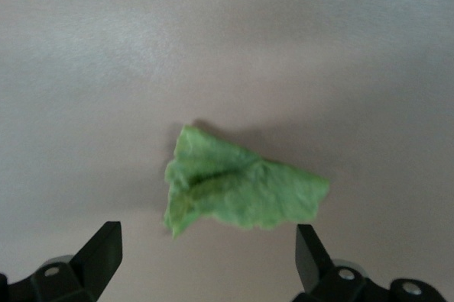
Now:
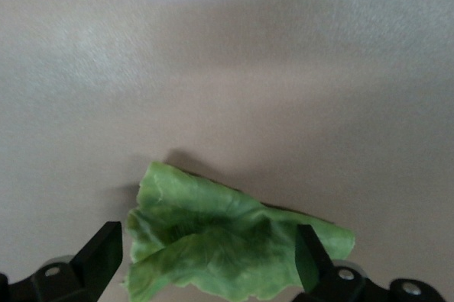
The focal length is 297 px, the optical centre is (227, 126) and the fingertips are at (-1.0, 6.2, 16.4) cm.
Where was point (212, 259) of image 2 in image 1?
[226, 197]
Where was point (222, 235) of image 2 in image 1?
[234, 178]
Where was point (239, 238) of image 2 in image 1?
[246, 181]
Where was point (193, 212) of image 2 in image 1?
[213, 162]
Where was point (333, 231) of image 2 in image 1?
[312, 178]
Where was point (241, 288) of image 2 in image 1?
[247, 219]
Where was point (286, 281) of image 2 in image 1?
[282, 217]
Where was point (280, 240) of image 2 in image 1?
[276, 183]
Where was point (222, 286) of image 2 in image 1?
[234, 217]
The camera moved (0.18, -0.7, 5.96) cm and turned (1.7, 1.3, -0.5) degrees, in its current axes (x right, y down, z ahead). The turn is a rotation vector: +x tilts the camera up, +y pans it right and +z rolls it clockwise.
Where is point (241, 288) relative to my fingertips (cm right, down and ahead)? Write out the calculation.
Same point in image 1: (247, 219)
Lens distortion: small
Without the rotation = (247, 219) rotated by (-1.7, -1.3, 0.5) degrees = (240, 229)
Disparity in y = 229 - 288 = -59 px
Pixels from centre = 229 - 126 = 103 px
Depth = (focal length * move down - pixels from centre * move ahead) / disparity = (297 * (-0.7) - 103 * 5.96) / (-59) = (-207.9 - 613.88) / (-59) = -821.78 / (-59) = 13.9 cm
Right of the camera = (x - centre x) * depth / focal length = (241 - 227) * 13.9 / 297 = 0.7 cm
Down from the camera = (y - centre y) * depth / focal length = (288 - 126) * 13.9 / 297 = 7.6 cm
Offset = (right, down, depth) - fingertips = (0.7, 7.6, 13.9) - (-1.0, 6.2, 16.4) = (1.7, 1.4, -2.5) cm
Between the fingers? maybe
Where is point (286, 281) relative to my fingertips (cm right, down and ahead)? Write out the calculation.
Same point in image 1: (282, 217)
Lens distortion: small
Without the rotation = (282, 217) rotated by (-1.7, -1.3, 0.5) degrees = (275, 227)
Disparity in y = 227 - 281 = -54 px
Pixels from centre = 227 - 126 = 101 px
Depth = (focal length * move down - pixels from centre * move ahead) / disparity = (297 * (-0.7) - 101 * 5.96) / (-54) = (-207.9 - 601.96) / (-54) = -809.86 / (-54) = 15.0 cm
Right of the camera = (x - centre x) * depth / focal length = (286 - 227) * 15.0 / 297 = 3.0 cm
Down from the camera = (y - centre y) * depth / focal length = (281 - 126) * 15.0 / 297 = 7.8 cm
Offset = (right, down, depth) - fingertips = (3.0, 7.8, 15.0) - (-1.0, 6.2, 16.4) = (4.0, 1.6, -1.4) cm
Between the fingers? maybe
